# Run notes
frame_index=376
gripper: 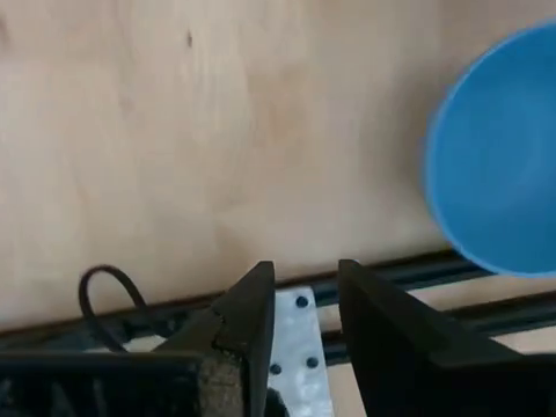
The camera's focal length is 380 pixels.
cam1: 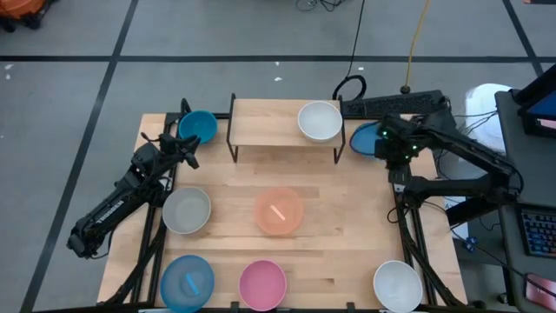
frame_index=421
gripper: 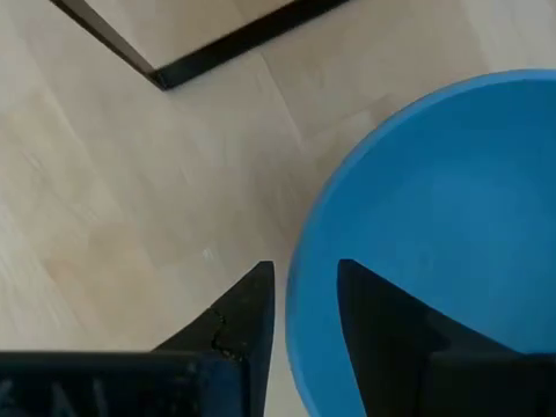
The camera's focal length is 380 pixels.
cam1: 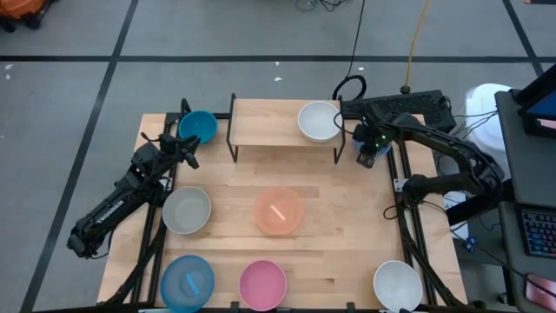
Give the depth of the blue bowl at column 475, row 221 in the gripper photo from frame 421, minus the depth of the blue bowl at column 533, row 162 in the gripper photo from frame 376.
-10.3 cm

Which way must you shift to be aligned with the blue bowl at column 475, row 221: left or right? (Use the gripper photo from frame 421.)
Right

